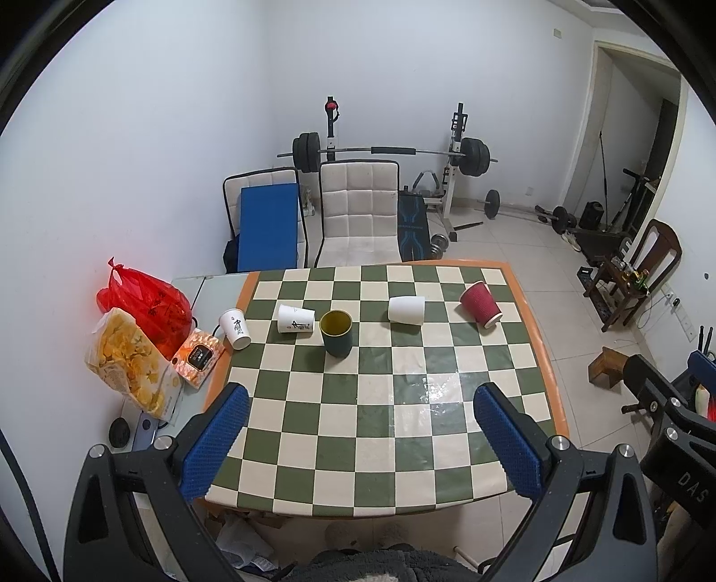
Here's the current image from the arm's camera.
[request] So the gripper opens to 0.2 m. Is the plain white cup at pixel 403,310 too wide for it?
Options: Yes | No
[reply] No
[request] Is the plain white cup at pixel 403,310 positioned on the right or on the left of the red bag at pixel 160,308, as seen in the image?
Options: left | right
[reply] right
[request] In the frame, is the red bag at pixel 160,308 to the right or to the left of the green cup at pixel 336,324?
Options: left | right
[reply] left
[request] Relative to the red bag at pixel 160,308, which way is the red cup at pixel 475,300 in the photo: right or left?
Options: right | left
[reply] right
